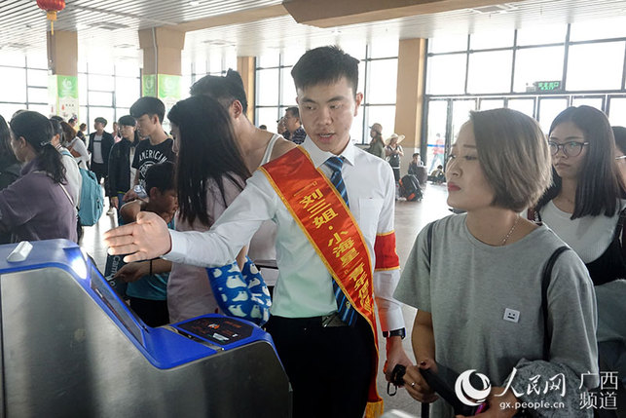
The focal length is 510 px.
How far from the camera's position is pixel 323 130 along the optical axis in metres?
1.41

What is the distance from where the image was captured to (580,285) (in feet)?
3.38

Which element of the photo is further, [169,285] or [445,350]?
[169,285]

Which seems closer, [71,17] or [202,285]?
[202,285]

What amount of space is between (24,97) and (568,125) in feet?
62.7

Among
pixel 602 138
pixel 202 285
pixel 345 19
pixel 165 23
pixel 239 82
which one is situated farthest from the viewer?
pixel 165 23

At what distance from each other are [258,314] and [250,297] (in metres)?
0.05

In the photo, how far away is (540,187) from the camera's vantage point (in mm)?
1121

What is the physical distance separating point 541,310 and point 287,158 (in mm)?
732

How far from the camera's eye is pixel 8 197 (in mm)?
2020

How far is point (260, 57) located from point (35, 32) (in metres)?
6.62

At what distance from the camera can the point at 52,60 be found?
11.1 metres

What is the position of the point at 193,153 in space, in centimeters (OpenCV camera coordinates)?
(-37, -17, 156)

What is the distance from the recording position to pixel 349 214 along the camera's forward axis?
1413 mm

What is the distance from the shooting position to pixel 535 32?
36.5ft

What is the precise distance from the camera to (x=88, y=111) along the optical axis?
18.5 m

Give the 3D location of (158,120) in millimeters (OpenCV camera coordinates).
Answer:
(-1103, -631, 3641)

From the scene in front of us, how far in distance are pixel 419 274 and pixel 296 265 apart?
12.6 inches

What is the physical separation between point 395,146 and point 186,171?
9.85 metres

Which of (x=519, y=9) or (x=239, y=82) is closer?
(x=239, y=82)

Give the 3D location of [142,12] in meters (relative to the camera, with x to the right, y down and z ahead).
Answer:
(-3.17, -3.66, 9.52)

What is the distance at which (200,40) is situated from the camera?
1264cm

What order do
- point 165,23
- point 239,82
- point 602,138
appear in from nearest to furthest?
1. point 602,138
2. point 239,82
3. point 165,23
